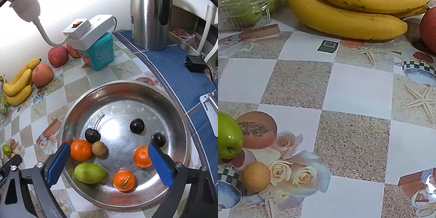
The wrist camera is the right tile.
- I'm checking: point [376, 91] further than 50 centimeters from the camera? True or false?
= false
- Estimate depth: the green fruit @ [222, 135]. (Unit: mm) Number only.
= 178
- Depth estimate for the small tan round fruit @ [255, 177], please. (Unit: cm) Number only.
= 16.7
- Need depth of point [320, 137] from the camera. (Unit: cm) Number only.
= 20.3
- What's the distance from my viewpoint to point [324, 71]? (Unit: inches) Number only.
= 9.6
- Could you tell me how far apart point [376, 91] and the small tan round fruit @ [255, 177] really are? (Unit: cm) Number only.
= 14.2
